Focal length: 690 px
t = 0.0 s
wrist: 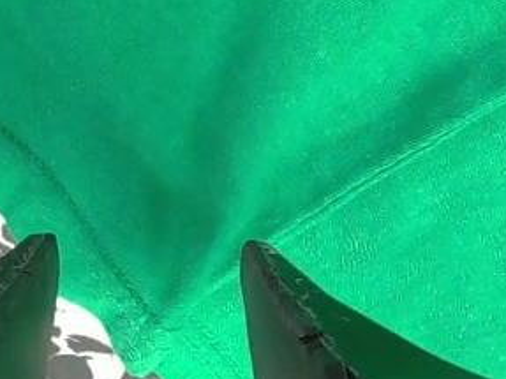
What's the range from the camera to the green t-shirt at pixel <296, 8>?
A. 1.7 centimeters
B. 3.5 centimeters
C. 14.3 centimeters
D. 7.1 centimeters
C
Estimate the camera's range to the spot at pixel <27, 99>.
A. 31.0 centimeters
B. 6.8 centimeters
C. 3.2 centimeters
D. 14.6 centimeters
D
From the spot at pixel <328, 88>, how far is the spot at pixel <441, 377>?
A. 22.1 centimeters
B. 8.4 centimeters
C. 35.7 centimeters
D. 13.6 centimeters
B
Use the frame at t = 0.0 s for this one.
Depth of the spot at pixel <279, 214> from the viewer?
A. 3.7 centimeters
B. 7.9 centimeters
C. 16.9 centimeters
C
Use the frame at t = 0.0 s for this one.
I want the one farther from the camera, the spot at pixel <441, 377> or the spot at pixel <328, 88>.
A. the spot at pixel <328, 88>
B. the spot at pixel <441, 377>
A
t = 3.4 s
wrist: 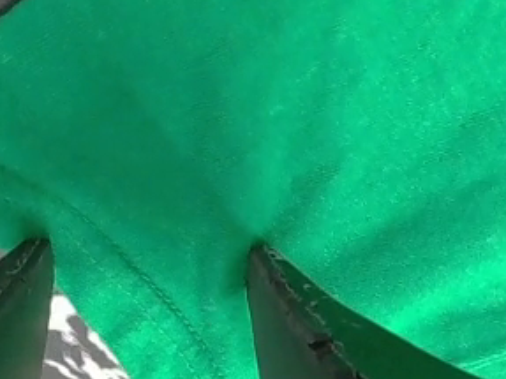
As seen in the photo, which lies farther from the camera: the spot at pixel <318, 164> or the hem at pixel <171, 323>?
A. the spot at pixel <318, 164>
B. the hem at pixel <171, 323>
B
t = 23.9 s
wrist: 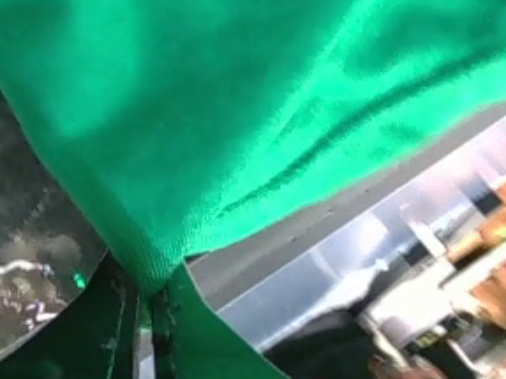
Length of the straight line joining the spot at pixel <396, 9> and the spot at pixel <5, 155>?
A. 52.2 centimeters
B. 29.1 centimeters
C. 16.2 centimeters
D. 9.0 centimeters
D
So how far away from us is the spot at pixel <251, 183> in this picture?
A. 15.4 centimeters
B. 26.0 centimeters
A
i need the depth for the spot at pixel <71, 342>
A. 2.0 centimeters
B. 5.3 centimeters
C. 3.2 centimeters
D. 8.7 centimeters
D
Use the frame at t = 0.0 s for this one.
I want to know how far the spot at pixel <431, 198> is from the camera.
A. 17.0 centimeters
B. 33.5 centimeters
A
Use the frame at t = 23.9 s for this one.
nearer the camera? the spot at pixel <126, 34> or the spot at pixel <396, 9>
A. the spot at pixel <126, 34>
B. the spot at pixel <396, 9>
A
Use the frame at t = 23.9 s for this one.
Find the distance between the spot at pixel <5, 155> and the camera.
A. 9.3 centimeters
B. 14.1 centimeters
B
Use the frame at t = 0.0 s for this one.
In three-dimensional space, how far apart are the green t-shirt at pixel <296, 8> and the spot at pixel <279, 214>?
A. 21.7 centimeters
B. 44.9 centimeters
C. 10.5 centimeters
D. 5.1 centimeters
D
